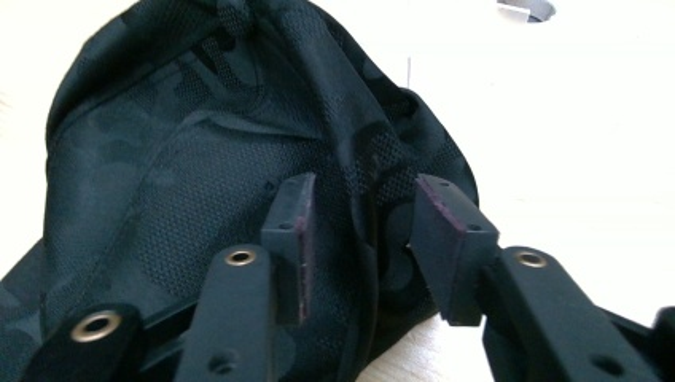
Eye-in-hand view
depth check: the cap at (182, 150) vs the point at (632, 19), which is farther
The point at (632, 19).
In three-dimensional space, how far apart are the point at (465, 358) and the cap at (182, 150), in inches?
About 5.6 inches.
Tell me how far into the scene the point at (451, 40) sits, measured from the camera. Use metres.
About 0.278 metres.
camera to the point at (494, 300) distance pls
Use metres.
About 0.068 metres.
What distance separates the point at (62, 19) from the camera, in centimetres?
About 31.2 centimetres.
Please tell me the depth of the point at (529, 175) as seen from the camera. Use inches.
About 7.8 inches.
